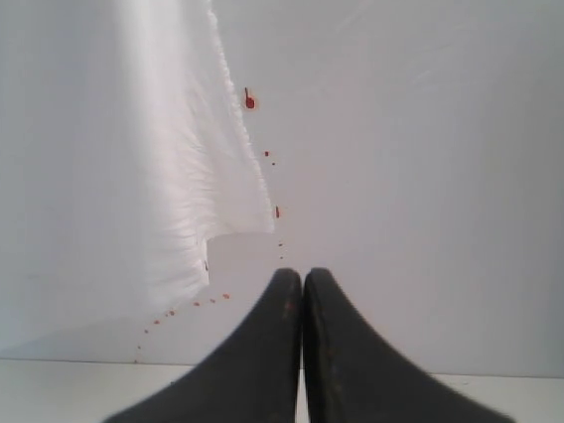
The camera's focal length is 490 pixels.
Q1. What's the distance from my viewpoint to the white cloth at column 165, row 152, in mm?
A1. about 496 millimeters

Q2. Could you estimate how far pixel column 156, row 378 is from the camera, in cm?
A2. about 73.8 centimeters

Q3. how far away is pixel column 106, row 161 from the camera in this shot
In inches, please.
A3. about 20.2 inches

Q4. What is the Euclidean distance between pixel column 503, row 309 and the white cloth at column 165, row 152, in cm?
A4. about 45.9 centimeters

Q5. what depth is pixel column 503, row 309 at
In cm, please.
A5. about 62.6 centimeters

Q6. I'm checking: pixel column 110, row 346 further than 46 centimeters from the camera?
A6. yes

